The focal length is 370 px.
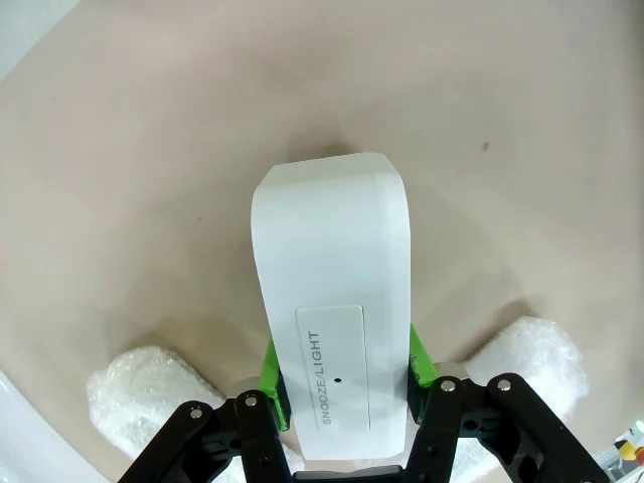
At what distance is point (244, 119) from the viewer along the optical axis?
17.3 centimetres

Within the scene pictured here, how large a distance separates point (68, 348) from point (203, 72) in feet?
0.767

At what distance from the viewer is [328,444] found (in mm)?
138

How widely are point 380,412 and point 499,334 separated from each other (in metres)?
0.126

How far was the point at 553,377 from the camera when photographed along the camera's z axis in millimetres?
181

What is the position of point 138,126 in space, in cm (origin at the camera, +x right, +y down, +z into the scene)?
(-9.9, -6.5, 17.2)

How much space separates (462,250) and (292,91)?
0.129m

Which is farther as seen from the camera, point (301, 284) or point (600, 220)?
point (600, 220)

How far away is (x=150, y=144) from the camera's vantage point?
176 mm

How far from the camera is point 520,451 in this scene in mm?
80

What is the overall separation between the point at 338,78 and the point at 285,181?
0.085 metres

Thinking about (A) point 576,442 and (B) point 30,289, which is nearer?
(A) point 576,442

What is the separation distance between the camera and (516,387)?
95 millimetres

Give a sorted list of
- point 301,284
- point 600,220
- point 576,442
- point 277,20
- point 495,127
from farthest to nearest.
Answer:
point 600,220 > point 495,127 > point 277,20 > point 301,284 > point 576,442

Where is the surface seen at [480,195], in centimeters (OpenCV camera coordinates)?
(8.8, -2.8, 18.8)

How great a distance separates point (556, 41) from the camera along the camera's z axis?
151 millimetres

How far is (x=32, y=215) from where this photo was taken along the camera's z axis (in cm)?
19.1

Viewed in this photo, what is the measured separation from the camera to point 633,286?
0.703 ft

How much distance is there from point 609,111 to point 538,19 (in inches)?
2.93

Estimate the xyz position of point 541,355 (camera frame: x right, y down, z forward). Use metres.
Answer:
(0.129, 0.064, 0.179)

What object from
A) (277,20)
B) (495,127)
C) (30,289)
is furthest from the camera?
(30,289)

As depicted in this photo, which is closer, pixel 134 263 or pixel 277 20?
pixel 277 20

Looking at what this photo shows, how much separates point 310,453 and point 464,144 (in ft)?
0.554
